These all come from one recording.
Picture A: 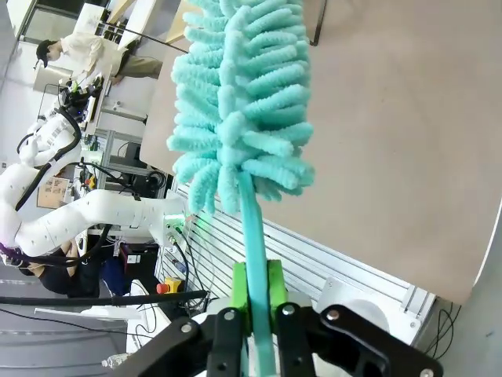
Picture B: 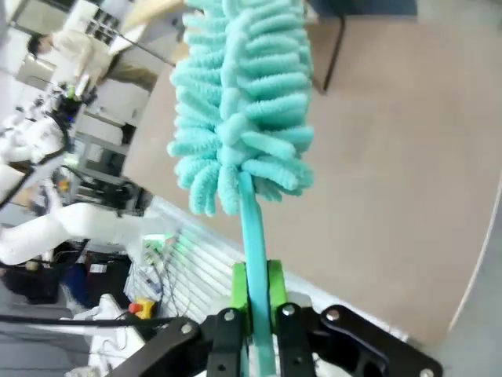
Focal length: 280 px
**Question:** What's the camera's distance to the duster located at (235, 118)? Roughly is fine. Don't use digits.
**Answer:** One hundred thirty-one millimetres.

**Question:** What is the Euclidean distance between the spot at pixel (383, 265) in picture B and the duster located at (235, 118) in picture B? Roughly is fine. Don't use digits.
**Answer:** Four hundred fifteen millimetres.

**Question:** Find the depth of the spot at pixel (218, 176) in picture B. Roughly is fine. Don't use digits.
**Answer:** One hundred forty-two millimetres.

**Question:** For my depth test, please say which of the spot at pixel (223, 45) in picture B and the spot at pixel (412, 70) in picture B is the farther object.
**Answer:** The spot at pixel (412, 70) in picture B.

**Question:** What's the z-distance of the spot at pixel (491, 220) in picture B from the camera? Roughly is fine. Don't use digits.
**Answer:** Three hundred thirty-four millimetres.

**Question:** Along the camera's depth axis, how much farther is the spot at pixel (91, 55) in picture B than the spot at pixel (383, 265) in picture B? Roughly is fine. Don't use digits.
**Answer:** One thousand three hundred forty-six millimetres.

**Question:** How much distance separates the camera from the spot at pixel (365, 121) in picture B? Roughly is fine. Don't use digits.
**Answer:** Five hundred four millimetres.

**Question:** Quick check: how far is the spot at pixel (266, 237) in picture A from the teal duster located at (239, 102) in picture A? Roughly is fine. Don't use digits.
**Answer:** Six hundred forty-nine millimetres.

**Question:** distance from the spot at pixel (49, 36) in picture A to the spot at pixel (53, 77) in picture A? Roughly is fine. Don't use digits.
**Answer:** Eight hundred thirty-six millimetres.

